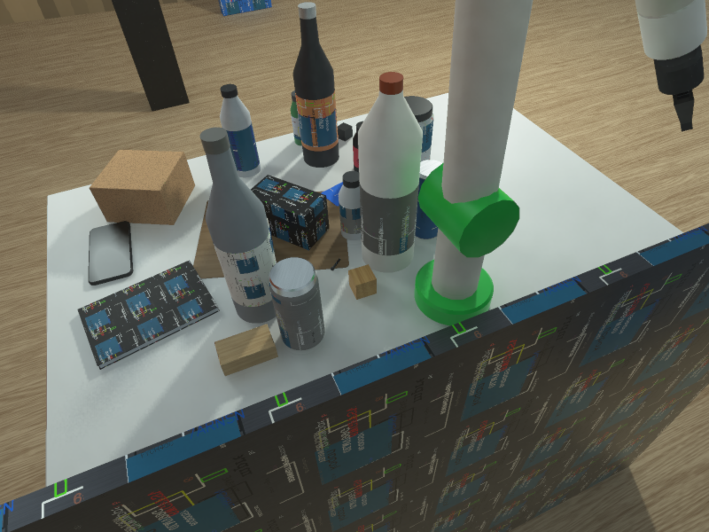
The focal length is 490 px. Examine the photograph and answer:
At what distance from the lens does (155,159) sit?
0.908 m

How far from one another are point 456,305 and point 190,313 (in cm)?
40.0

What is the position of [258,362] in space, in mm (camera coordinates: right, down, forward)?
(-135, 135, 682)

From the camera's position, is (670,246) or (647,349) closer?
(670,246)

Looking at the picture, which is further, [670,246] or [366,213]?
[366,213]

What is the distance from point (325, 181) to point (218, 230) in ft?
1.343

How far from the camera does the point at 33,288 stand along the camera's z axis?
5.465ft

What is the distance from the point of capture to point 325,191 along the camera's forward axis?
0.950 meters

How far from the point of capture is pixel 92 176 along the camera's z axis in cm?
211.3

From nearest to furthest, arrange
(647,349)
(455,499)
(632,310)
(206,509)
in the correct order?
(206,509) → (632,310) → (647,349) → (455,499)

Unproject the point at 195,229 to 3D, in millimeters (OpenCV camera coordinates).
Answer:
(-292, -67, 890)

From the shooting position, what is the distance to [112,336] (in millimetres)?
716

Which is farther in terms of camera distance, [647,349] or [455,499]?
[455,499]

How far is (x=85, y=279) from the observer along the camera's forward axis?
0.811 meters

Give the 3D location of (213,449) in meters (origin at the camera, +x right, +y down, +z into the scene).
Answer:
(-0.097, 0.127, 0.335)

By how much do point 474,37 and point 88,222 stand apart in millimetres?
782

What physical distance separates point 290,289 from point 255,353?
0.124 m

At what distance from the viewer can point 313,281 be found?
618 mm

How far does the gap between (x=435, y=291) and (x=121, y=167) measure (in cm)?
61.5

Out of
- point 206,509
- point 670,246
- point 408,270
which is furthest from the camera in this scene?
point 408,270

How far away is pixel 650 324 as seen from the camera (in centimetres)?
53.8

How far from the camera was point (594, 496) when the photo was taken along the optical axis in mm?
1145

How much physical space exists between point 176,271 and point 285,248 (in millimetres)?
184
